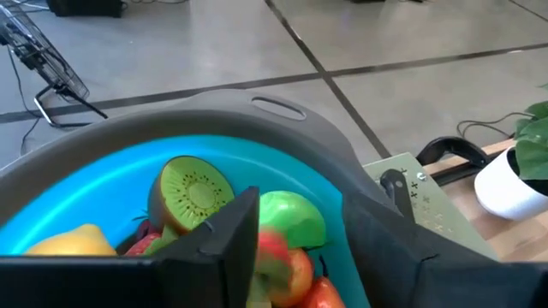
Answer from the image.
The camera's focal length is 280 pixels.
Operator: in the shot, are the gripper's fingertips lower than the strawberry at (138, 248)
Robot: no
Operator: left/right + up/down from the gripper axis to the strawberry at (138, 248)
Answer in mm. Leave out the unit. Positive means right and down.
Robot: (-73, 28)
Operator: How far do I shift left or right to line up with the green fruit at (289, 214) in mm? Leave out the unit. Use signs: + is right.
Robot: -3
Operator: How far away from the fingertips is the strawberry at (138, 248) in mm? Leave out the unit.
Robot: 79
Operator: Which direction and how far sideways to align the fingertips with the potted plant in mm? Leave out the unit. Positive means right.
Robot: 324
